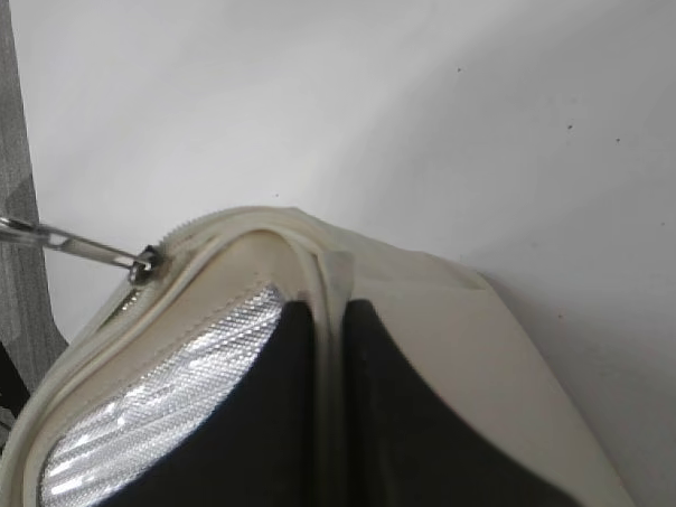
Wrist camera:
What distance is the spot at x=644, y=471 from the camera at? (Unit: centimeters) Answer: Maybe 19.3 centimeters.
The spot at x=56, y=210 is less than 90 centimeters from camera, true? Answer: Yep.
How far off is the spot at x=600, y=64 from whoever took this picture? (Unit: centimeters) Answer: Close to 22.8 centimeters.
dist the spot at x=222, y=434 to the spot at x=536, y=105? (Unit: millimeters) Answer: Somewhere around 213 millimeters.
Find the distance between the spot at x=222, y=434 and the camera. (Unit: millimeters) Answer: I'd estimate 73 millimeters.
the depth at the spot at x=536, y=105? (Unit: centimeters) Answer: It's about 23.9 centimeters away.
